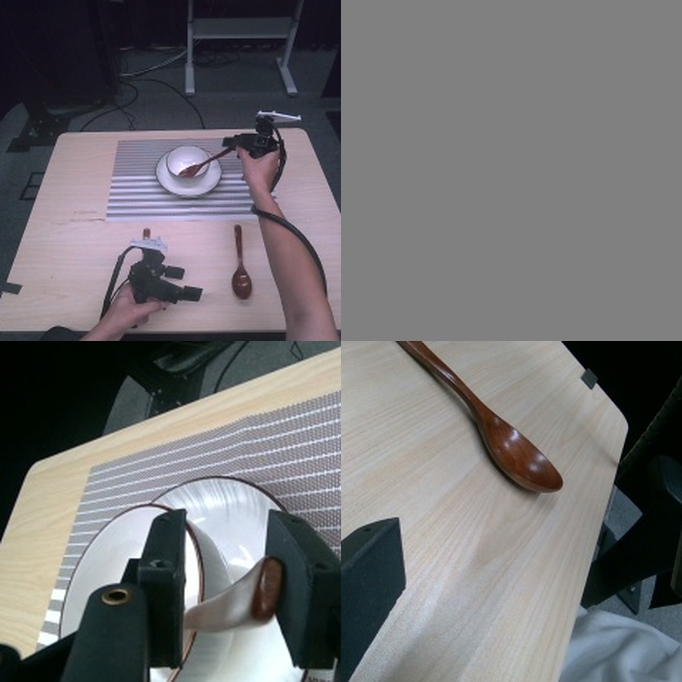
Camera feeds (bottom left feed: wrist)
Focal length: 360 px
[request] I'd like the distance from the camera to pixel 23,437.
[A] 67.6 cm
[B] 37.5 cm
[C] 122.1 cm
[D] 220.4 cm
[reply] [C]
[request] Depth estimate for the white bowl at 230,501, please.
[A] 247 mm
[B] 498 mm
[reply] [A]
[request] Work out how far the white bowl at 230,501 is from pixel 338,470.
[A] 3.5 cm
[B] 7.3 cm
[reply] [B]
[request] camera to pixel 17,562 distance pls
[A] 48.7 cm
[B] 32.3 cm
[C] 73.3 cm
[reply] [A]
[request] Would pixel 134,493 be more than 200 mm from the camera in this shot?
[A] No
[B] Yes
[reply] [B]
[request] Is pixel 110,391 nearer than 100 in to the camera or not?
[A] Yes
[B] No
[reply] [A]
